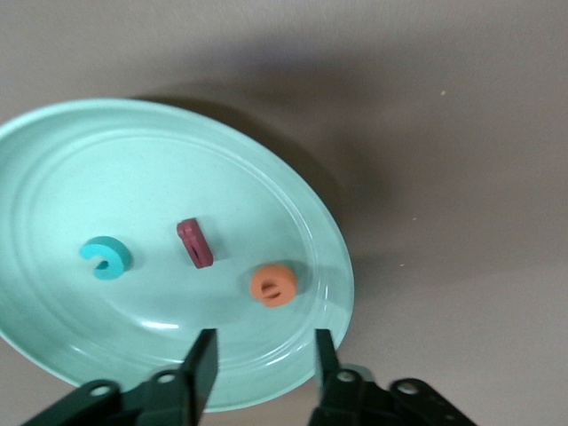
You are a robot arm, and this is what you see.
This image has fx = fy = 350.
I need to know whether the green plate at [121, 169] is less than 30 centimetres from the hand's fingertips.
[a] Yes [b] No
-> a
